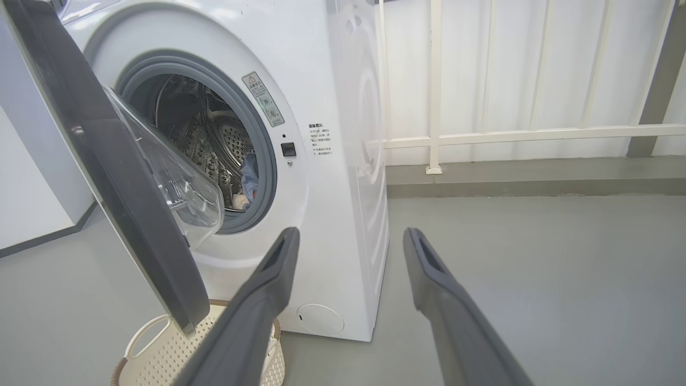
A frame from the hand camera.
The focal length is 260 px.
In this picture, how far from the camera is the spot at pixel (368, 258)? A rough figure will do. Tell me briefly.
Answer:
Roughly 0.51 m from the viewpoint.
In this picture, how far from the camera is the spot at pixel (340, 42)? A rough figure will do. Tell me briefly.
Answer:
Roughly 0.35 m from the viewpoint.
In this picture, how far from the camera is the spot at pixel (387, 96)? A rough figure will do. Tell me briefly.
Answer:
Roughly 1.11 m from the viewpoint.
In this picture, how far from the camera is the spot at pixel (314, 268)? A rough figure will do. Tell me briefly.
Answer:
Roughly 0.48 m from the viewpoint.
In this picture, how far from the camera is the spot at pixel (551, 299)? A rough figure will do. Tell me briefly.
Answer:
Roughly 0.60 m from the viewpoint.
